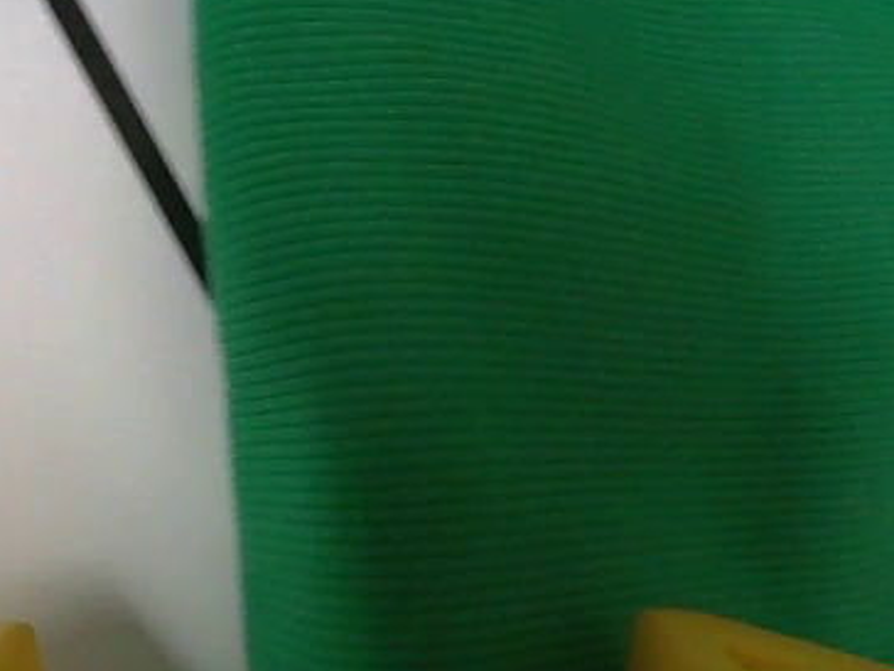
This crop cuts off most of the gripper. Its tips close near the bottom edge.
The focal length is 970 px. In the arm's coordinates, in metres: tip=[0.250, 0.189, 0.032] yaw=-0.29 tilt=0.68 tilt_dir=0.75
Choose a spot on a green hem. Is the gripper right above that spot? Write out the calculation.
Green hem: at (632, 202)
Going straight down, the gripper lands at: (330, 668)
Offset right in the picture ~ 0.039 m
Offset up in the picture ~ 0.048 m
Picture right, in the arm's axes = (cos(yaw), sin(yaw)) = (cos(-0.29), sin(-0.29)) = (0.958, -0.286)
Picture up, in the arm's axes = (-sin(yaw), cos(yaw)) = (0.286, 0.958)
Move = offset right * picture right + offset up * picture up = 0.039 * (0.958, -0.286) + 0.048 * (0.286, 0.958) = (0.051, 0.035) m
Target = tip + move = (0.250, 0.189) + (0.051, 0.035) = (0.301, 0.224) m
Distance to move = sqrt(0.051**2 + 0.035**2) = 0.062 m
Lined up (within 0.02 m)? 0.062 >= 0.02, so no
